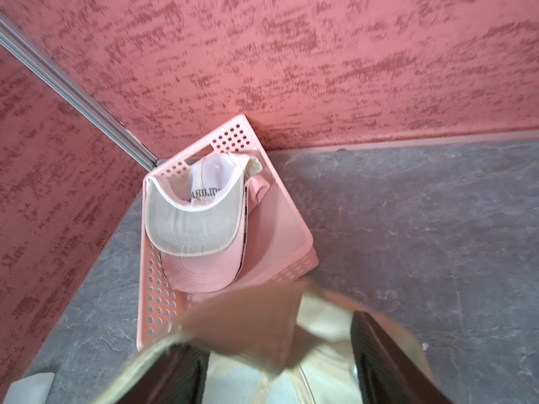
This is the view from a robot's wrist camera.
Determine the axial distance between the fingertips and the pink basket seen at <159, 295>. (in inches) 7.3 inches
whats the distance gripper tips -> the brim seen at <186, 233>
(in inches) 13.4 inches
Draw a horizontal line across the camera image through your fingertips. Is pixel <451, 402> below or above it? below
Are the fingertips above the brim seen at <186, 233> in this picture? no
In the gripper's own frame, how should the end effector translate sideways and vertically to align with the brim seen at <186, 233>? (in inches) left: 6.4 inches, then down: 5.5 inches
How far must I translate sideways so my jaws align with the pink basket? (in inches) left: 7.3 inches
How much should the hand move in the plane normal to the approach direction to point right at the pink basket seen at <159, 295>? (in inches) left: 7.3 inches, then down: 7.6 inches
